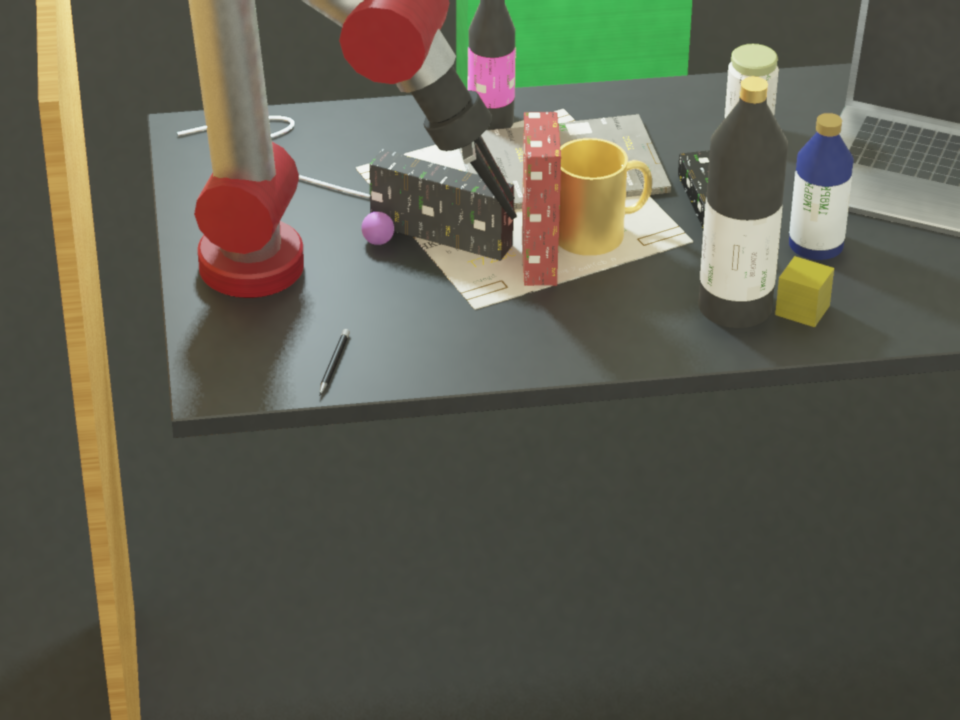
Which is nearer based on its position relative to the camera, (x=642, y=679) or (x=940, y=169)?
(x=940, y=169)

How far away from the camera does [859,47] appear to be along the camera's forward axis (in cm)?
337.2

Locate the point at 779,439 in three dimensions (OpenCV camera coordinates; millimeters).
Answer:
(494, 131, 4287)

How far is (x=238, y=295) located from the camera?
3.091 m

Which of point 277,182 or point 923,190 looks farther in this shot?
point 923,190

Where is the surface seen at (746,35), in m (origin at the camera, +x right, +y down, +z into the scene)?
(0.541, -0.659, 5.274)

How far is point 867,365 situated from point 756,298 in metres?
0.150

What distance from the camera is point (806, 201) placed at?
3120mm

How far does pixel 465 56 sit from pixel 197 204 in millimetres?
1650

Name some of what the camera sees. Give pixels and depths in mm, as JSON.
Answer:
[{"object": "bottle", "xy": [821, 192], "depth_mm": 3103}]

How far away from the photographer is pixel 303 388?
2965mm

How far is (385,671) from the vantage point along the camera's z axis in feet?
12.681

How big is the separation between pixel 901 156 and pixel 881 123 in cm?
7.6

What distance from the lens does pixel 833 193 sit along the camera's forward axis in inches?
122.21

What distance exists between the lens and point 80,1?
5360 mm

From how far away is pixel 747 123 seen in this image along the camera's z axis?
2.905m

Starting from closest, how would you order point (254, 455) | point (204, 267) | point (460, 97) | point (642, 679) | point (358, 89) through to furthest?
point (460, 97) → point (204, 267) → point (642, 679) → point (254, 455) → point (358, 89)

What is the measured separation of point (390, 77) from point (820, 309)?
1.956ft
